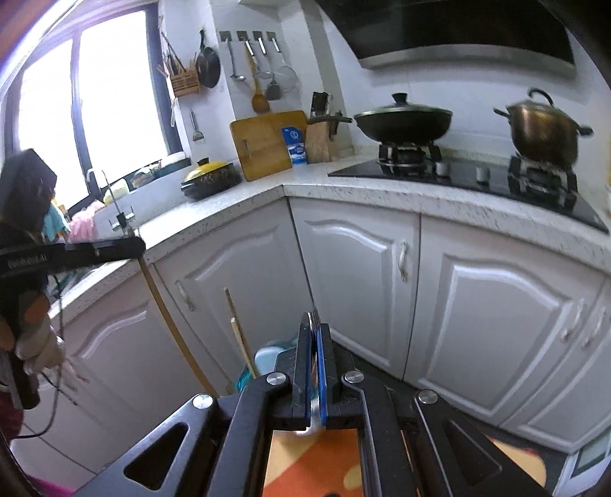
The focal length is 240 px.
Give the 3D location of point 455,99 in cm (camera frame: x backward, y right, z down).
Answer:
(-58.4, 56.3, -65.2)

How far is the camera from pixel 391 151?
604 millimetres

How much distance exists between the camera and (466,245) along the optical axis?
389mm

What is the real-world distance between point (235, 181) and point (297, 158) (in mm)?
290

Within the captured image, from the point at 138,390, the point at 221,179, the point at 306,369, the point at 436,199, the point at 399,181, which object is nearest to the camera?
the point at 306,369

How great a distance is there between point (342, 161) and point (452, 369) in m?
0.889

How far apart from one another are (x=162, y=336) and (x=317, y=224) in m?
0.591

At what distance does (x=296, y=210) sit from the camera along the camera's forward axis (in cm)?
75.1

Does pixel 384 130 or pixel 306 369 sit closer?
pixel 306 369

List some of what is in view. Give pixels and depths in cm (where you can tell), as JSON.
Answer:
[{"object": "metal fork", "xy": [314, 317]}, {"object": "L-shaped counter", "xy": [244, 195], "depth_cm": 69.1}, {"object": "chopstick", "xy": [167, 317]}, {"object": "blue container", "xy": [267, 359], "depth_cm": 31.4}, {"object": "cutting board", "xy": [264, 143], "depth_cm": 90.0}, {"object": "knife block", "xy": [320, 138], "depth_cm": 91.1}]

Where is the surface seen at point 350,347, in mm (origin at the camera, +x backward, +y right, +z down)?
(-960, 184, 324)

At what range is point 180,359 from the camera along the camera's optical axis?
654 millimetres

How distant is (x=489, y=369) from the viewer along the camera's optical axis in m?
0.452

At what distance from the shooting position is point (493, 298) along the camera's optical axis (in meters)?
0.382

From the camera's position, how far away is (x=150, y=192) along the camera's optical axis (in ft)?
2.876

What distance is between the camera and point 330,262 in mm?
765

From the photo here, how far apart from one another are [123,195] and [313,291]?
98.1 cm

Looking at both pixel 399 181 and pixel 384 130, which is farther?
pixel 384 130
